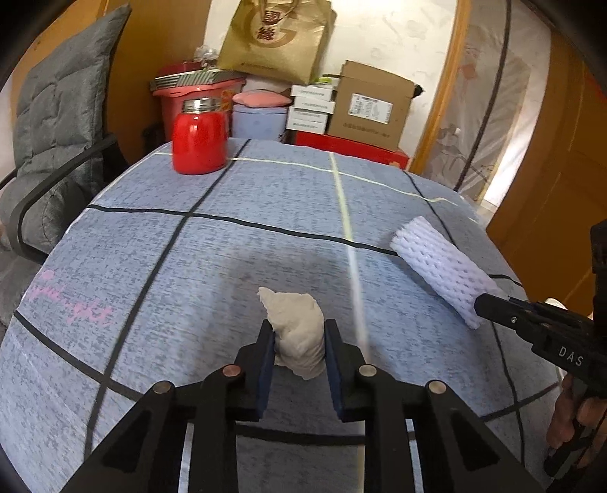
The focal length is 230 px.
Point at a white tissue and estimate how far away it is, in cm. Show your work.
Pixel: (296, 317)
Edges: (276, 335), (323, 323)
Span in pixels = √((323 − 276)² + (335 − 323)²) = 49 px
Actual span ≈ 2.3 cm
Depth = focal length × actual span / span in pixels = 230 × 2.3 / 49 = 10.8 cm
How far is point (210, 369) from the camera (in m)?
0.115
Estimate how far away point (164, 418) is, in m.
0.050
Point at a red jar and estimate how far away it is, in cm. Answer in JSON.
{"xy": [201, 127], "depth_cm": 23.6}
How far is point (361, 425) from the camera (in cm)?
10.4
